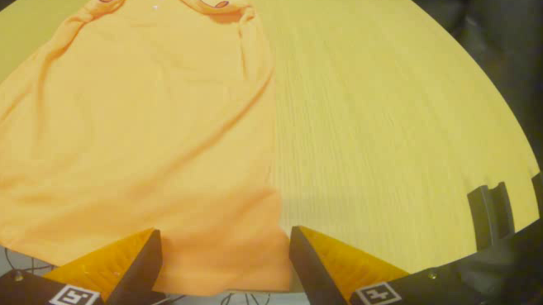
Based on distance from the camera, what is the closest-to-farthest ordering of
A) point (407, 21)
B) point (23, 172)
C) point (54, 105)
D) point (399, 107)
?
point (23, 172) → point (54, 105) → point (399, 107) → point (407, 21)

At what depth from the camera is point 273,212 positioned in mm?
188

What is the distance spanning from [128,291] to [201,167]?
122 millimetres

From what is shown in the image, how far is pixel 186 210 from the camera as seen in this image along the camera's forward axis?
173 mm

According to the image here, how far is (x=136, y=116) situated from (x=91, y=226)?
0.12 meters

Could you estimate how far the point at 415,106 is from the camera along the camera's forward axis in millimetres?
277

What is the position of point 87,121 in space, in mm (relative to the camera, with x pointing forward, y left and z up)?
(194, 164, 28)

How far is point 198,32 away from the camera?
0.29 metres

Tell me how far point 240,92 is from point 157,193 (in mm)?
129

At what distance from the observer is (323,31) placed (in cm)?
33.9

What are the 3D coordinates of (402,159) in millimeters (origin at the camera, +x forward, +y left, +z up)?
(232, -126, -11)

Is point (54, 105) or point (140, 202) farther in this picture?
point (54, 105)

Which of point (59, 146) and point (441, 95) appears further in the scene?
point (441, 95)

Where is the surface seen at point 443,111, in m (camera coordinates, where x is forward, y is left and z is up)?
(0.282, -0.222, 0.049)

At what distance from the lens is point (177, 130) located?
0.682ft

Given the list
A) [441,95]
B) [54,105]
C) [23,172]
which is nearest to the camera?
[23,172]

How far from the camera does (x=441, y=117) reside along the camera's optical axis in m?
0.27

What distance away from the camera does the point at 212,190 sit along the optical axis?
0.18 meters

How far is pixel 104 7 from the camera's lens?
0.29 meters

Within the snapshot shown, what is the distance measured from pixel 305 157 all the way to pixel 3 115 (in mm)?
308

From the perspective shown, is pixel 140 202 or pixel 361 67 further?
pixel 361 67
